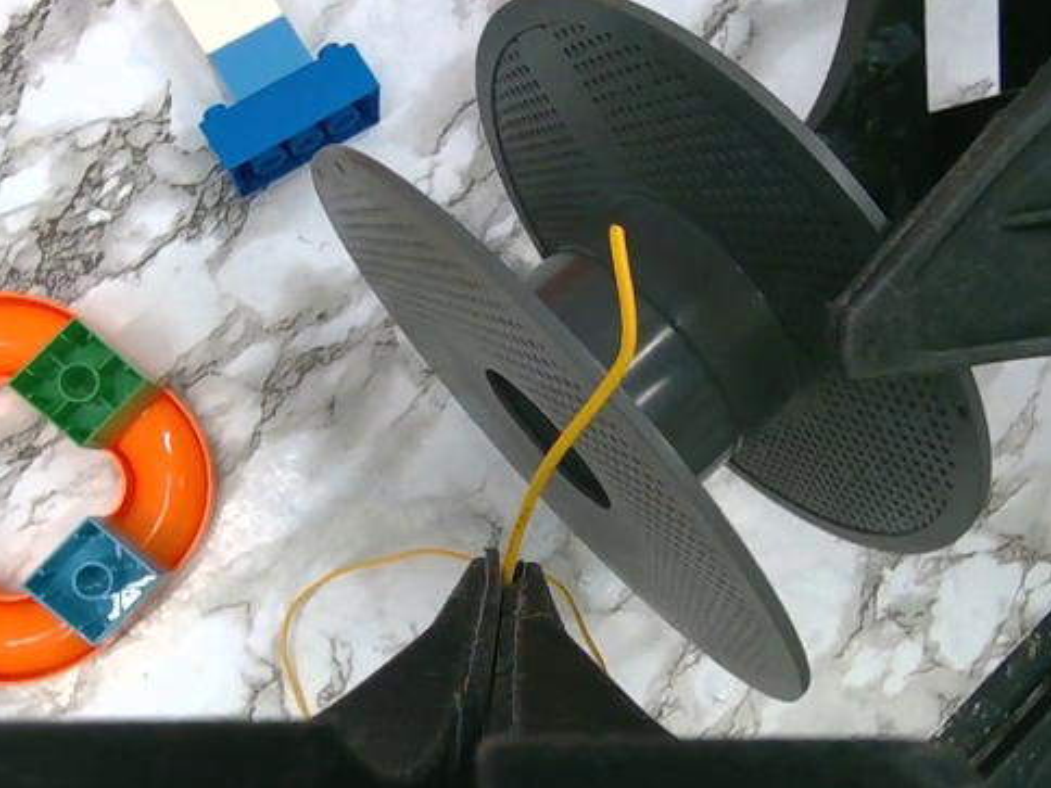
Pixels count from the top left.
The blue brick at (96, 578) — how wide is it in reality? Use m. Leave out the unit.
0.034
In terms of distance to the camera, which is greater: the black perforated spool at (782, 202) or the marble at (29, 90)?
marble
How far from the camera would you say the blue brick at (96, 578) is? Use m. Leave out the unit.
0.290
